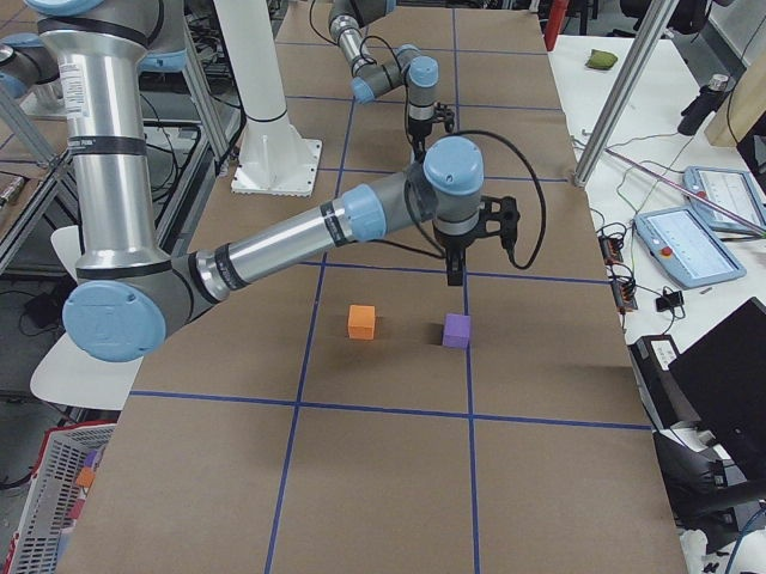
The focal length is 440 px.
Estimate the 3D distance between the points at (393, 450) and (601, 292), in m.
0.704
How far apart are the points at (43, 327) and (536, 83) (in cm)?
234.7
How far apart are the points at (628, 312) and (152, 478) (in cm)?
128.4
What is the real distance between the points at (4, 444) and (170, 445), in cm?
121.4
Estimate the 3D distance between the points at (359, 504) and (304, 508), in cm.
11.2
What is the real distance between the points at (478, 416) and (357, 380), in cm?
29.1
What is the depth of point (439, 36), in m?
2.002
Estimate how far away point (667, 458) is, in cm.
101.1
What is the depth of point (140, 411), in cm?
100.7
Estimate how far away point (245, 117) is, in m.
1.316
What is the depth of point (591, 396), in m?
1.032
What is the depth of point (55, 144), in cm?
158.6
